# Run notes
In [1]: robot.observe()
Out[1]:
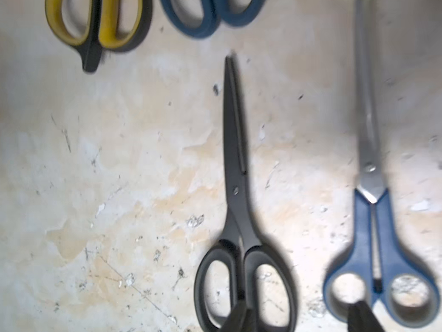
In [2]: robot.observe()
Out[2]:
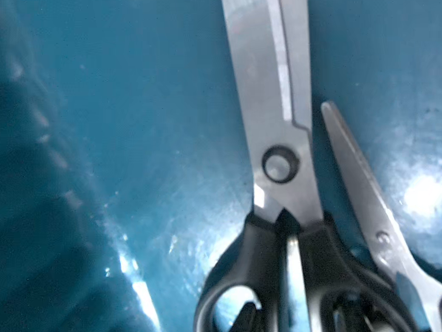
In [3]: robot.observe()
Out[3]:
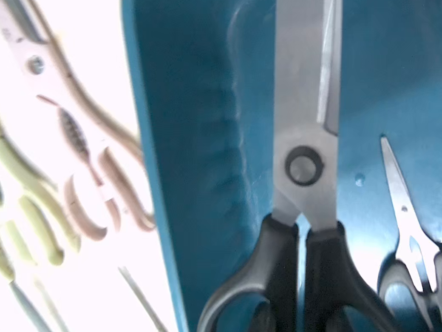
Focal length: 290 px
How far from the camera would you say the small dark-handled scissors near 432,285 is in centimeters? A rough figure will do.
14

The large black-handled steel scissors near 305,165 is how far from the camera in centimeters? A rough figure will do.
7

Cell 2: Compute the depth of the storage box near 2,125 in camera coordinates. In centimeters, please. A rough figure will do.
9

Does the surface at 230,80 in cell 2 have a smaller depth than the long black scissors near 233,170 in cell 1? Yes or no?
yes

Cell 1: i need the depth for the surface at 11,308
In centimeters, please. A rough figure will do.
31

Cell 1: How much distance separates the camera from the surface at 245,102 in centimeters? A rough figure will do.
18

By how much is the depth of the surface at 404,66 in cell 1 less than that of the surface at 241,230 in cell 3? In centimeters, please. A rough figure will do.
4

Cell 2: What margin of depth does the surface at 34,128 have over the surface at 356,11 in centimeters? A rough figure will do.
3

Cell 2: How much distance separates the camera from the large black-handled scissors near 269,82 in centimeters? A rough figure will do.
7

